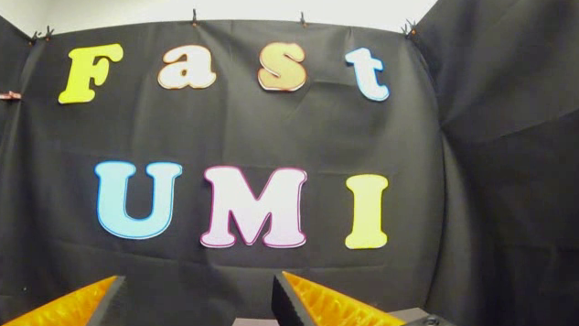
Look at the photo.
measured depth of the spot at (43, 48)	99.1 cm
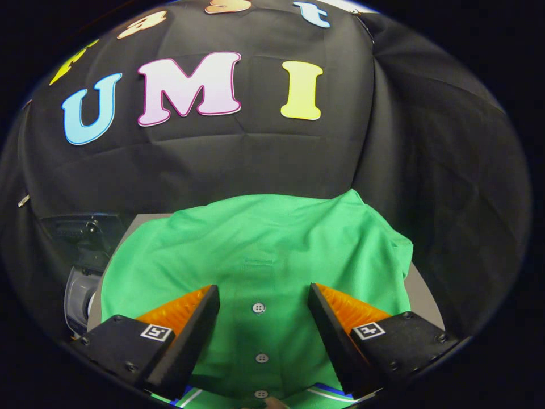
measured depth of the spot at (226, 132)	57.7 cm
